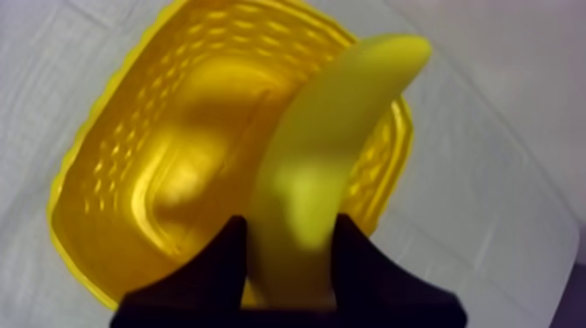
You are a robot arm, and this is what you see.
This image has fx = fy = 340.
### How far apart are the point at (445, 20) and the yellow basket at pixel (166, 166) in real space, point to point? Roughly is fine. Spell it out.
Twelve inches

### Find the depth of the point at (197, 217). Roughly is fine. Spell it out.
Eleven inches

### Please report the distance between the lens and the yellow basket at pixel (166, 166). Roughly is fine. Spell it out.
Ten inches

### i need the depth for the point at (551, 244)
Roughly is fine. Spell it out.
Seventeen inches

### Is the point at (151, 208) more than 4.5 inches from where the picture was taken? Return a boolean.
True

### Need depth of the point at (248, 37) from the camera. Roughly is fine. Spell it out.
Ten inches

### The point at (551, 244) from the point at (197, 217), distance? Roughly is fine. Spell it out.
Twenty inches

